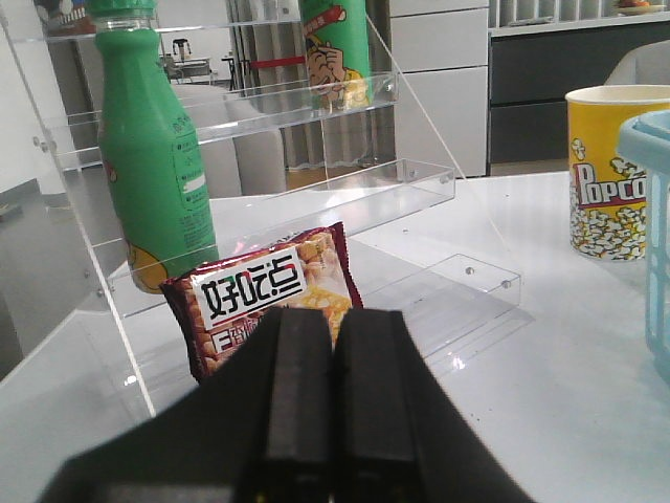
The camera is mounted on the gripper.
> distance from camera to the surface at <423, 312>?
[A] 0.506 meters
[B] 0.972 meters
A
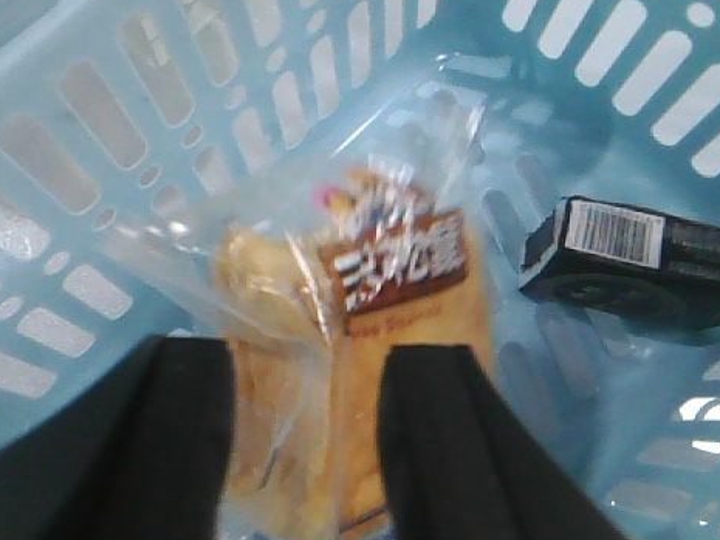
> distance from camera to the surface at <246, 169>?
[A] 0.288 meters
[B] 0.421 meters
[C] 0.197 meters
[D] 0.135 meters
A
